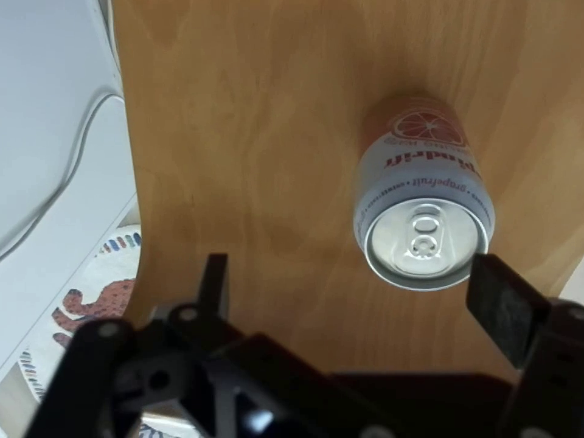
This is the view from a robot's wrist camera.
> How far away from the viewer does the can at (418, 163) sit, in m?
Its depth is about 0.218 m.
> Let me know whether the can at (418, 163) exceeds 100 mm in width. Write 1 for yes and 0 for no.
0
